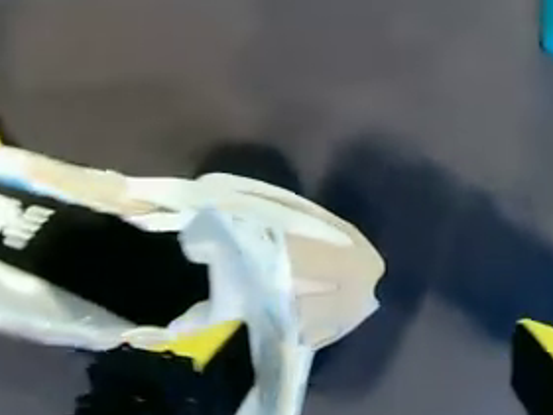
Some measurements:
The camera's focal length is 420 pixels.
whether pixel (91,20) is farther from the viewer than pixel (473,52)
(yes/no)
no
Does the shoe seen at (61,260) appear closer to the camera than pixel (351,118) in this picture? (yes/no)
yes
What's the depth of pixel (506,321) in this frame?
0.302 m
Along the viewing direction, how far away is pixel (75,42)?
0.241 m
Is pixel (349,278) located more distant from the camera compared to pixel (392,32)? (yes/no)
no
